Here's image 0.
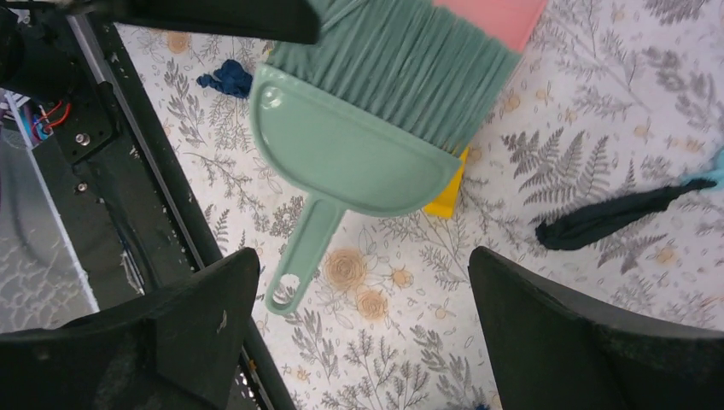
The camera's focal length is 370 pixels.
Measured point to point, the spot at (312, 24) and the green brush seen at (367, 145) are 0.064 meters apart.
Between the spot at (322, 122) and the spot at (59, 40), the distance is 0.452 meters.
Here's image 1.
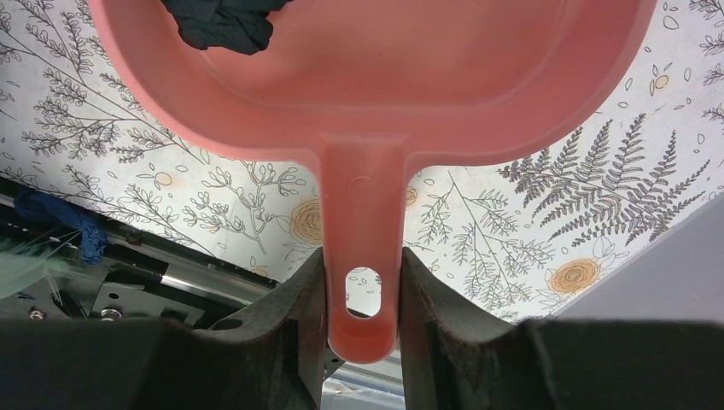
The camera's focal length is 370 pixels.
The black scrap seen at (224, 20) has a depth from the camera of 0.111 meters.
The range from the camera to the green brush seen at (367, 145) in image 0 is 0.199 meters.
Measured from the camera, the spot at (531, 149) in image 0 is 0.334 meters away.
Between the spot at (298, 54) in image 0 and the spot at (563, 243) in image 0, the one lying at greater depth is the spot at (563, 243) in image 0.
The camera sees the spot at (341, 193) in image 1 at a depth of 0.112 meters.
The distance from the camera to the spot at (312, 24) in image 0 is 0.170 meters.
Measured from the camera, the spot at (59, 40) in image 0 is 0.437 meters away.
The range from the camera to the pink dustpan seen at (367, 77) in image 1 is 0.122 meters.
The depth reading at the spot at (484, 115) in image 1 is 0.118 meters.
